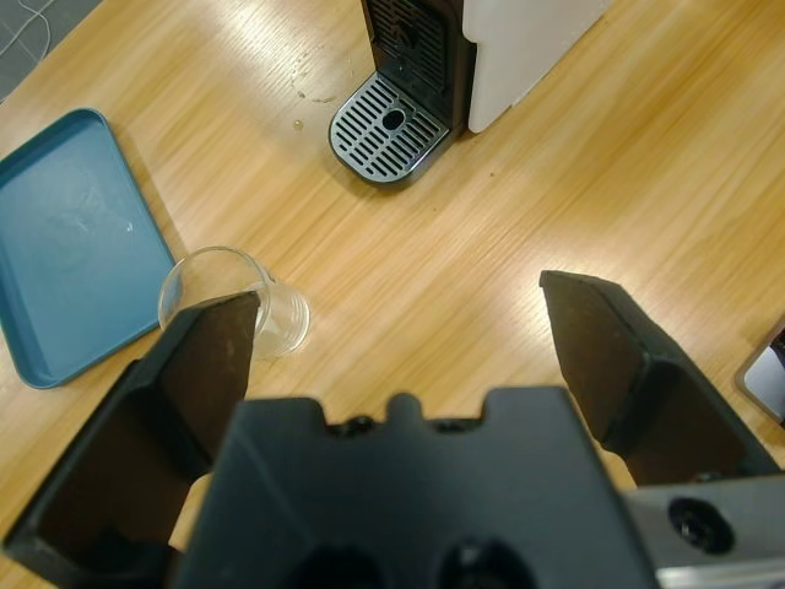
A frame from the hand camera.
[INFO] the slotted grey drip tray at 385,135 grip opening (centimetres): 8.6
